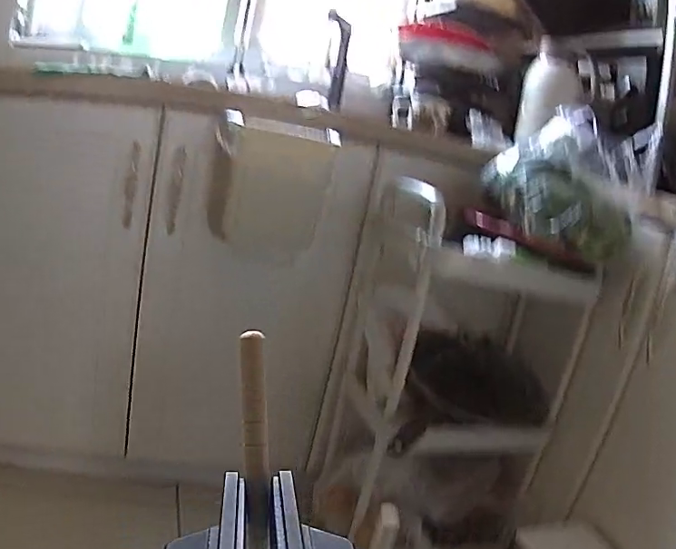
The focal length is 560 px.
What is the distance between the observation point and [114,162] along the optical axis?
2.754 feet

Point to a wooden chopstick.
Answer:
(253, 394)

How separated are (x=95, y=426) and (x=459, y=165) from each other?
0.834m

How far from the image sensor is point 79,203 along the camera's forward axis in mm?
838

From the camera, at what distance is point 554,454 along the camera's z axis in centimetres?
92.6

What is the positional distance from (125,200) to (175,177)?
0.296ft

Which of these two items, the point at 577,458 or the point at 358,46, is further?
the point at 358,46

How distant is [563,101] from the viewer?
1.036m

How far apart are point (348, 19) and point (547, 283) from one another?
829 millimetres

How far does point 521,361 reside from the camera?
3.430 ft

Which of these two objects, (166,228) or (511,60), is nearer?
(166,228)

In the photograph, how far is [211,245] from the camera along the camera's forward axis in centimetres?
91.9

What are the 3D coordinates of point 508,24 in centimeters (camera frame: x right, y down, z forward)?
(44.5, -63.4, 126.8)

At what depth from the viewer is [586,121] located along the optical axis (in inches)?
33.53

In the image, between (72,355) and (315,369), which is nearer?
(72,355)

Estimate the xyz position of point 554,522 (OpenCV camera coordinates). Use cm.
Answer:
(40.5, 42.3, 88.0)

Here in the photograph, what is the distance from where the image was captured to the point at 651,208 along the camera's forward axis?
2.611 ft

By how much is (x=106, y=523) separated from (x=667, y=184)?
1.249 metres
